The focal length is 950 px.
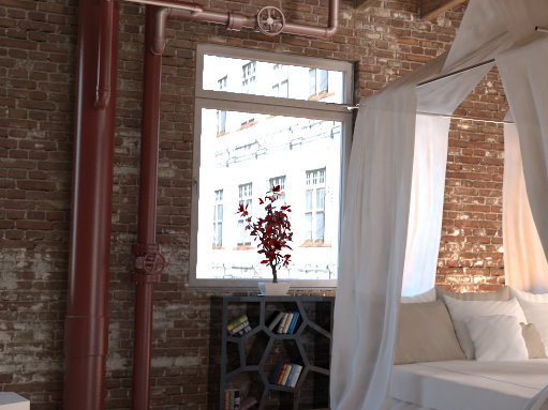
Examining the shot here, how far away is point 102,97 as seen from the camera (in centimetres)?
629

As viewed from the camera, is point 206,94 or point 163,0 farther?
point 206,94

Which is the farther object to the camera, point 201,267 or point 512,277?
point 201,267

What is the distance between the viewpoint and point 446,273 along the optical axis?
7.62 meters

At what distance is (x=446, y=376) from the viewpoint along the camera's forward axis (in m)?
5.05

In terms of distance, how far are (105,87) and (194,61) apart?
91 cm

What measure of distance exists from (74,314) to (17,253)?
0.57 m

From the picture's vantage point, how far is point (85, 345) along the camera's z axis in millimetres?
6331

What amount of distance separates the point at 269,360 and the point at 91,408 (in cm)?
136

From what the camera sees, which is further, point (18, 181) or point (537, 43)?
point (18, 181)

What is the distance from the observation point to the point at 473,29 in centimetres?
520

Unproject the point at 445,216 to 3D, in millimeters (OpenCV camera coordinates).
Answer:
(1400, 96, 7645)

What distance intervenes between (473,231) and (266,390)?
224 cm

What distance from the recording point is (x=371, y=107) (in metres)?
5.78

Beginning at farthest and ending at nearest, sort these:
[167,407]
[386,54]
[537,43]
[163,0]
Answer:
[386,54]
[167,407]
[163,0]
[537,43]

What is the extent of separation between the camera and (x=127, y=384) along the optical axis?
22.1ft

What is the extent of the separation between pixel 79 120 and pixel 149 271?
42.9 inches

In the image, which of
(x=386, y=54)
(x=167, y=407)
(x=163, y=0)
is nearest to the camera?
(x=163, y=0)

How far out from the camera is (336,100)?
24.5 ft

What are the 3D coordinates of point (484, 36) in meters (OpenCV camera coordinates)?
(1.19, -0.97, 5.32)

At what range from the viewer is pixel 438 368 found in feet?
17.6

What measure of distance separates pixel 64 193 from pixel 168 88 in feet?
3.37

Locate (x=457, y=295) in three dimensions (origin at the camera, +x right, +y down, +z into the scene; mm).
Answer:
(1209, 604, 6150)
